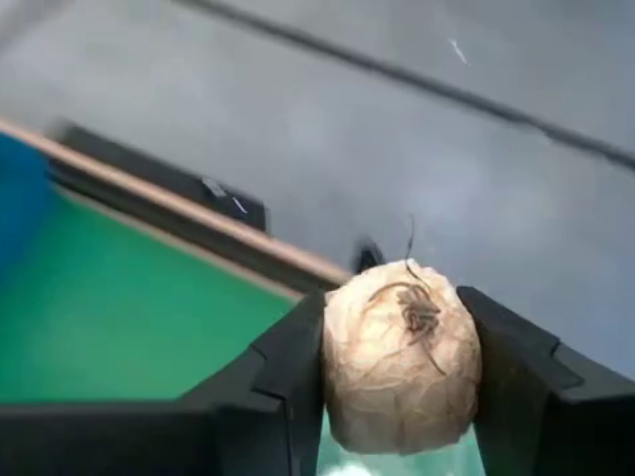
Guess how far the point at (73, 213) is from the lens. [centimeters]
Maybe 41 centimeters.

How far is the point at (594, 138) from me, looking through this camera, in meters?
I'd say 1.59 meters.

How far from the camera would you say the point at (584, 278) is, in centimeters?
I'd estimate 130 centimeters.

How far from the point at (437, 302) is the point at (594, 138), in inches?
Best guess: 74 inches.

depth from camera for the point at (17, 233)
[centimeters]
It's roughly 35 centimeters from the lens.

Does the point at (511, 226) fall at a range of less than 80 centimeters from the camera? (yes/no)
No.

